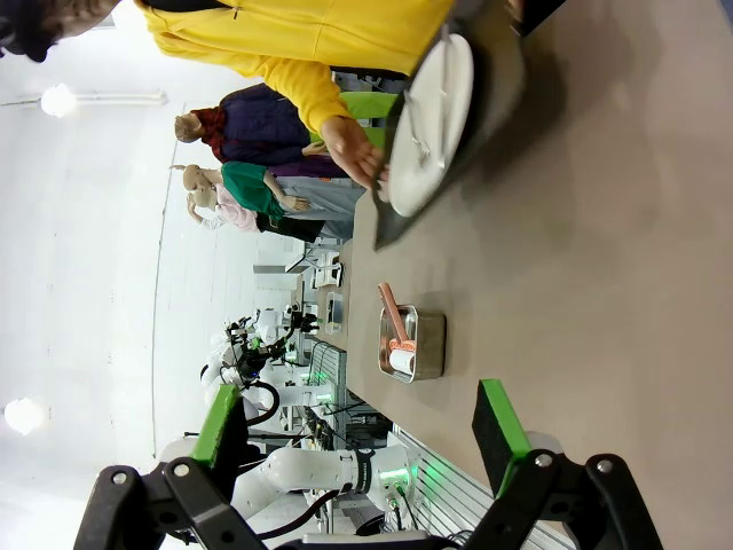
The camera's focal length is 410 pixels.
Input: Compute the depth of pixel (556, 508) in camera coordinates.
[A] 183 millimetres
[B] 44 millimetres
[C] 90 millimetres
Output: [C]
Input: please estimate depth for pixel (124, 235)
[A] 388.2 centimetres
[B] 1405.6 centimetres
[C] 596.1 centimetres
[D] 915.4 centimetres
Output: [A]
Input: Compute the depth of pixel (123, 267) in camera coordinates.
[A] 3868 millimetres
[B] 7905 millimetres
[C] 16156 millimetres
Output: [A]
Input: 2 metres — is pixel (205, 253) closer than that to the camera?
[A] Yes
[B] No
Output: [B]
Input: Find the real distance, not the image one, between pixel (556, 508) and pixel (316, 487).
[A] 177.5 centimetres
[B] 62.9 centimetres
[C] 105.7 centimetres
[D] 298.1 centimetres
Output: [C]
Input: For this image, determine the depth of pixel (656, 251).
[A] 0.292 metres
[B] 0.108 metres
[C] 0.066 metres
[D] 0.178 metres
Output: [A]
